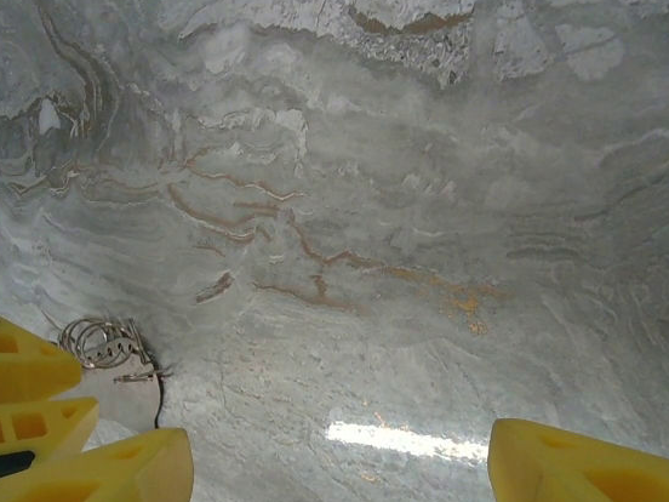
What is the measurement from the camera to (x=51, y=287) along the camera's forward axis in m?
0.26

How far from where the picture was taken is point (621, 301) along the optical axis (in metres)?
0.11

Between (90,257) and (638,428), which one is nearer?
(638,428)

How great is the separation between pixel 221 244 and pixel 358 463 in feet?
0.32

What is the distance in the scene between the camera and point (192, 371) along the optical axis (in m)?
0.20

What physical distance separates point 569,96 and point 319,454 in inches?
5.44

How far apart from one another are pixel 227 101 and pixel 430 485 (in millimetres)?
153

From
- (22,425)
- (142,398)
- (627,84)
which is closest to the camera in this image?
(627,84)

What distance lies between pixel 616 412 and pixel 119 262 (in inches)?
8.24

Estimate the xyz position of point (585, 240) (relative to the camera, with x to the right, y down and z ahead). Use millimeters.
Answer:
(63, -3, 118)

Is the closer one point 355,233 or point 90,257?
point 355,233

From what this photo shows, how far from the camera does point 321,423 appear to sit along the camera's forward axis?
6.56 inches

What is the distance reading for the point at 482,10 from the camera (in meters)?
0.13

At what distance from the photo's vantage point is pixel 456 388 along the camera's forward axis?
13.9 centimetres

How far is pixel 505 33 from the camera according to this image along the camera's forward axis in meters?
0.12

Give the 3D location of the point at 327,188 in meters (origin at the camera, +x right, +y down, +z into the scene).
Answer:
(-0.002, -0.021, 0.159)

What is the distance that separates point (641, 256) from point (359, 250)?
77mm

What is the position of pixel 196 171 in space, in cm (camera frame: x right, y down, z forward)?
(-5.6, -3.2, 19.3)

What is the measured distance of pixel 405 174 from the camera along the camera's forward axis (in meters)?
0.14

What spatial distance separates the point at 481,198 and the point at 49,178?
0.23 m

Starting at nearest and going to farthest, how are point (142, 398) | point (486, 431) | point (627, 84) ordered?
1. point (627, 84)
2. point (486, 431)
3. point (142, 398)

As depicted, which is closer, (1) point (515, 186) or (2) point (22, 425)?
(1) point (515, 186)

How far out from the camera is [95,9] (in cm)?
22.3
